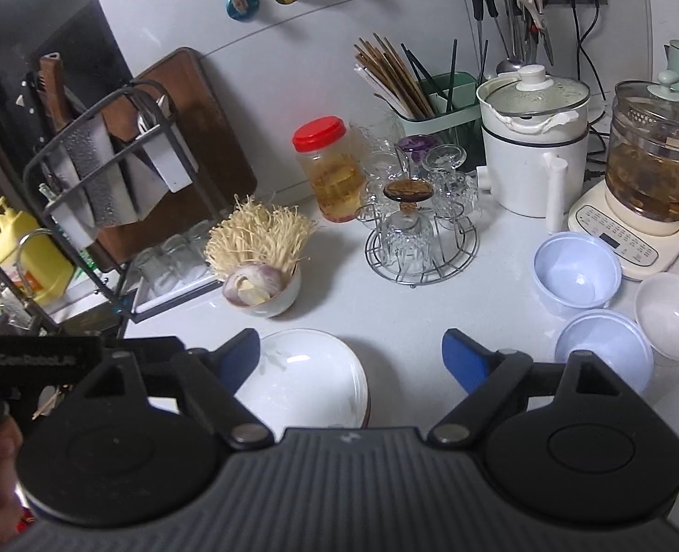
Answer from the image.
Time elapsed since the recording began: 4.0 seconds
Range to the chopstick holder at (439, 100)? ~501 mm
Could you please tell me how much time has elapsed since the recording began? 4.0 seconds have elapsed since the recording began.
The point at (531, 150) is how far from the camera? ~375 mm
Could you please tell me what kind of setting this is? It is a kitchen with a white countertop.
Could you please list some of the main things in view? Knives, mushrooms, plate, glasses, jar, chopsticks, bowls, electric pot, glass kettle
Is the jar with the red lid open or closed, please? Closed
